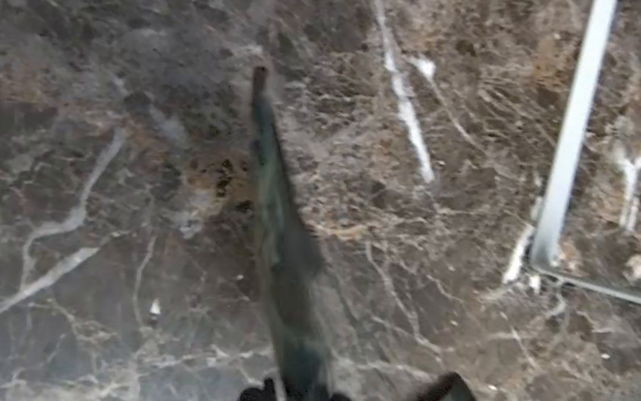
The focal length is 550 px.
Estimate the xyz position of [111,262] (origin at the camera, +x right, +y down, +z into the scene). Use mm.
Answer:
(-63, 16, 171)

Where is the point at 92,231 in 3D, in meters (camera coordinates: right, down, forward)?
(-0.068, 0.008, 0.168)

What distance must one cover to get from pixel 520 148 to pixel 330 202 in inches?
3.53

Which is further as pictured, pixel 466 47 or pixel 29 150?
pixel 466 47

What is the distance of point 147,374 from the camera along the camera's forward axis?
0.588 ft

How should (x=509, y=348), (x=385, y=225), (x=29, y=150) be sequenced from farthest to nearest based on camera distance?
(x=509, y=348) → (x=385, y=225) → (x=29, y=150)

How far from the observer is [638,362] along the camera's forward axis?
270mm

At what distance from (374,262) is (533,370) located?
0.294 feet

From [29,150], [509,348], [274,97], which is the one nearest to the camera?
[29,150]

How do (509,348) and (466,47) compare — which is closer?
(466,47)

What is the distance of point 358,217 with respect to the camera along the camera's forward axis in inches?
8.03

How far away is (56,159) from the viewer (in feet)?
0.53

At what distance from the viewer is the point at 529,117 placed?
0.23m

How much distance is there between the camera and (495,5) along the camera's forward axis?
0.725ft

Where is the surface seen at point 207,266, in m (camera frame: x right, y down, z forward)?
(-0.036, 0.018, 0.183)

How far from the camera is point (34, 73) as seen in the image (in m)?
0.16

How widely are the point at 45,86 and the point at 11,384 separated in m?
0.08

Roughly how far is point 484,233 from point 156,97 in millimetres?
138

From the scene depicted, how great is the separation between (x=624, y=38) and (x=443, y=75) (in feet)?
0.35

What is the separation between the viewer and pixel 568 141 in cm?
24.1

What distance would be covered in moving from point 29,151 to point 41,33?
32mm

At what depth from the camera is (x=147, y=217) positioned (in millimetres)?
174
